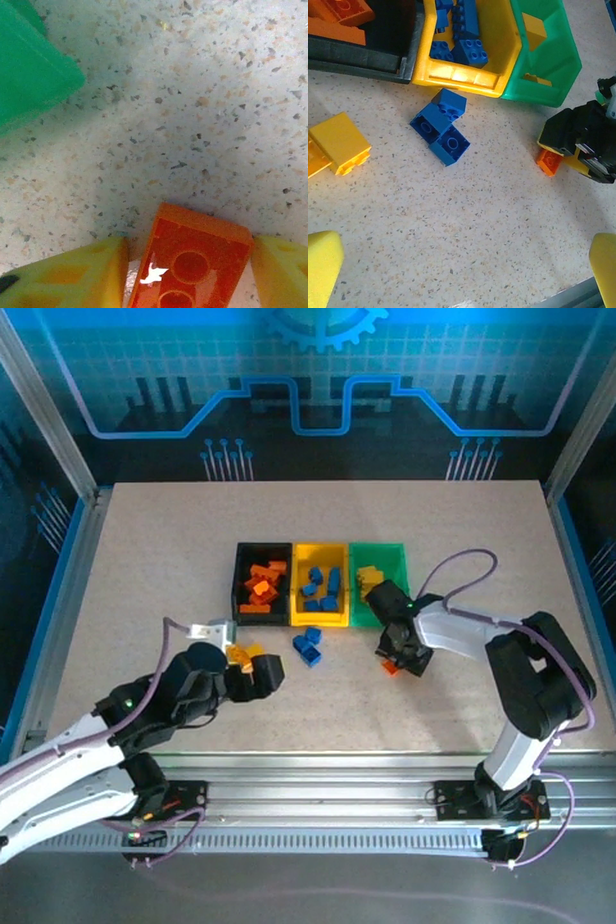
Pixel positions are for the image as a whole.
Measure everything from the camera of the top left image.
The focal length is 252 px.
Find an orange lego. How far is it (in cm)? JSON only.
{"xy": [196, 263], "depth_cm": 8.2}
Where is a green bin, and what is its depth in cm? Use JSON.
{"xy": [13, 70], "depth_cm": 4.6}
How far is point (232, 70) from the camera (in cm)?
7.9
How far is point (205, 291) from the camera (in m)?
0.084
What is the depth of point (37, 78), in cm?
4.8
